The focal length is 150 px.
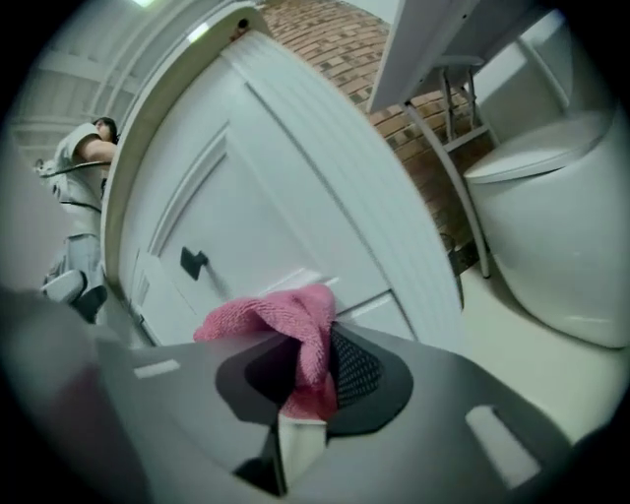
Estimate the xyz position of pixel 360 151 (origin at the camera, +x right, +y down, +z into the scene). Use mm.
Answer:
(28, -64, 84)

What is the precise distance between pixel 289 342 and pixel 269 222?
0.085 metres

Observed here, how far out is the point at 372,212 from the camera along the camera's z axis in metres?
0.093

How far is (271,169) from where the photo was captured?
9.7 cm

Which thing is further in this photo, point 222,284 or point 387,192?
point 222,284

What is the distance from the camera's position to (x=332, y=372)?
9.6 cm

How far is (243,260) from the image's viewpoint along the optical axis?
0.411 ft

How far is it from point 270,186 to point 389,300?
0.125m

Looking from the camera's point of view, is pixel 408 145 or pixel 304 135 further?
pixel 408 145

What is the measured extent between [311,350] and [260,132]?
0.158 metres

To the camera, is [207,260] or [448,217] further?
[448,217]

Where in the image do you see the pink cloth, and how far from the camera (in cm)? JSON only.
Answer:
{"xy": [294, 331], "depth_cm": 8.7}

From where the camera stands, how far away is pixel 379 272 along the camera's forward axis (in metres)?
0.102

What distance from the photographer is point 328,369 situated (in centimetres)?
9.2

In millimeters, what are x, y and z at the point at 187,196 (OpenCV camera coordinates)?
(-126, -52, 113)

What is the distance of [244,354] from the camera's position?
5.6 cm

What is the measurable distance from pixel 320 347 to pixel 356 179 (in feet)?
0.371

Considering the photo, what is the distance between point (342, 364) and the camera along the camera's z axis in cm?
8.4
